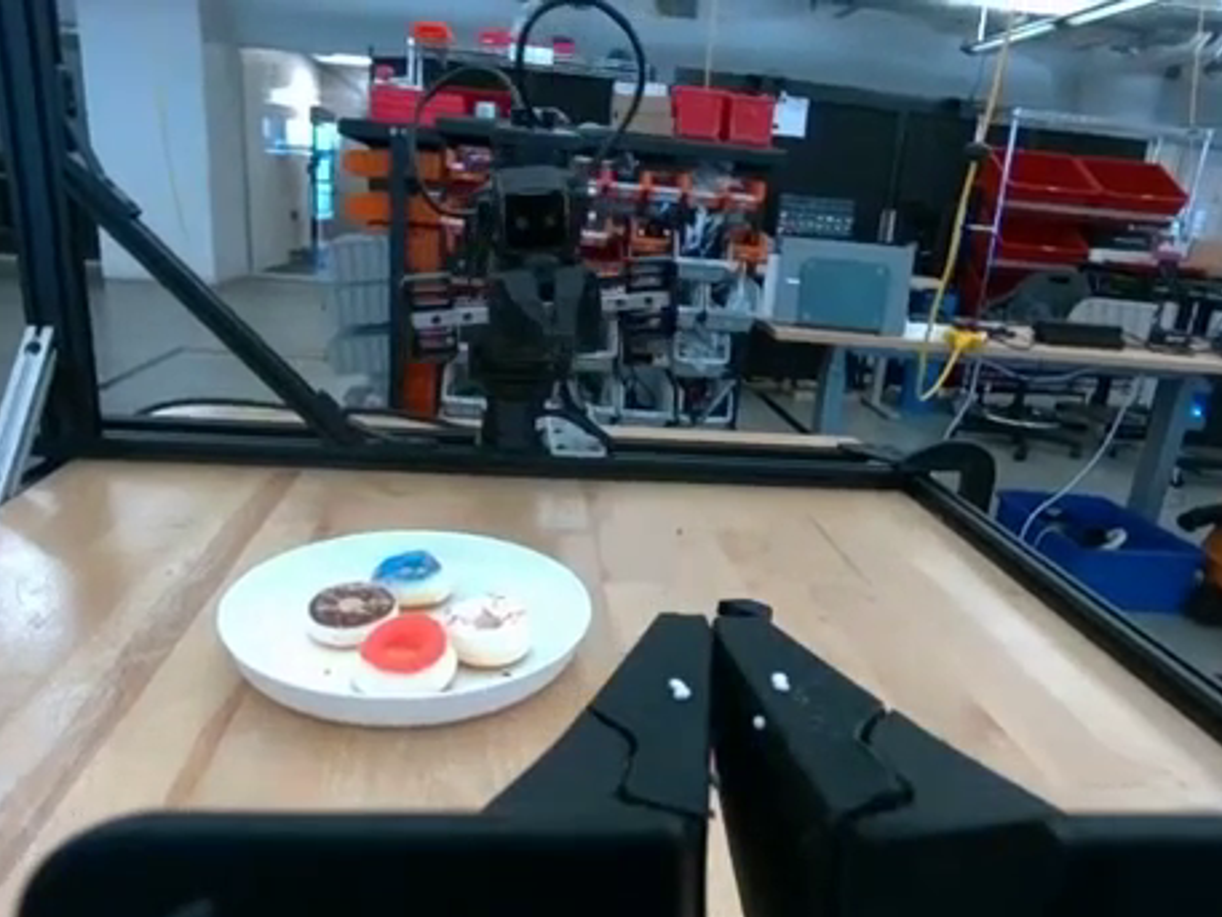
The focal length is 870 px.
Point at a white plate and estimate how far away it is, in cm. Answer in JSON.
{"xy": [300, 672], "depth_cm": 42.4}
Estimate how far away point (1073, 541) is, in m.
2.639
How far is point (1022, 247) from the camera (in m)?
3.302
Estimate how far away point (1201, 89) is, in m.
4.722
